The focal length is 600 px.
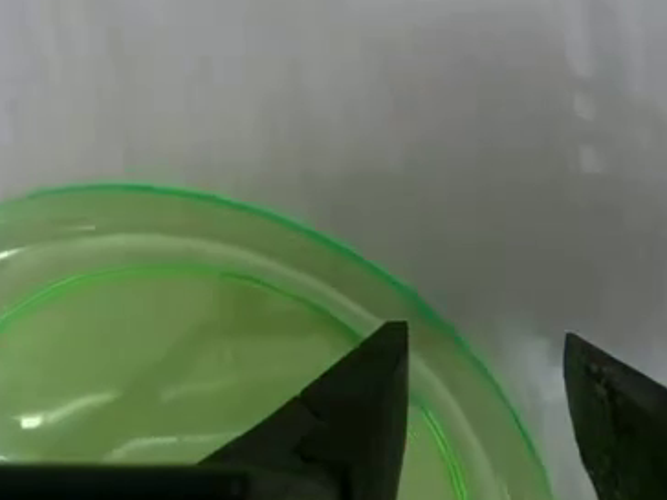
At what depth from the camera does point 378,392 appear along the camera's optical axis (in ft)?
0.251

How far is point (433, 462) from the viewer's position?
0.419 feet

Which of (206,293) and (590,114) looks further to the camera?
(206,293)

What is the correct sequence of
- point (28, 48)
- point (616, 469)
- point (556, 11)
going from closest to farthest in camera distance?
1. point (616, 469)
2. point (556, 11)
3. point (28, 48)

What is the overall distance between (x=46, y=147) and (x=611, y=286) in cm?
11.9

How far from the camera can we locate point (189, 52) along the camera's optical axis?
12.0 centimetres

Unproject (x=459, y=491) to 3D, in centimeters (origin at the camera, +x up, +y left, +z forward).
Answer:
(-5.4, -2.8, 13.0)

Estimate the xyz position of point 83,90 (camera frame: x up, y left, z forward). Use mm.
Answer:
(32, 50, 127)

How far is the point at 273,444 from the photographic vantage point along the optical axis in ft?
0.213

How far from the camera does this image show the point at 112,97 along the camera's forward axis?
0.412ft

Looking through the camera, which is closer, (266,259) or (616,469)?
(616,469)

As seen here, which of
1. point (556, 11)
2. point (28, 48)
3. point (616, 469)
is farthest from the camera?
point (28, 48)

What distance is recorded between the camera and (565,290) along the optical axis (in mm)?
113

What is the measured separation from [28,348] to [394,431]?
0.096m

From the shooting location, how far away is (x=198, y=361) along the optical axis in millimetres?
135

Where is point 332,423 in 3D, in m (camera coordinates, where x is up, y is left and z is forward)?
(-0.020, 0.000, 0.068)

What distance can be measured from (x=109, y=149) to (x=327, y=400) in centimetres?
8.0

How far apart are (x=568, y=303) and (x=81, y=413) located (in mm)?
111

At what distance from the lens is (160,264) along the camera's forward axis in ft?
0.437

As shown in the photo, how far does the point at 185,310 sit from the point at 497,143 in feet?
0.246

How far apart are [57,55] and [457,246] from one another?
8.8 centimetres

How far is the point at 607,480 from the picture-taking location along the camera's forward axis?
81mm
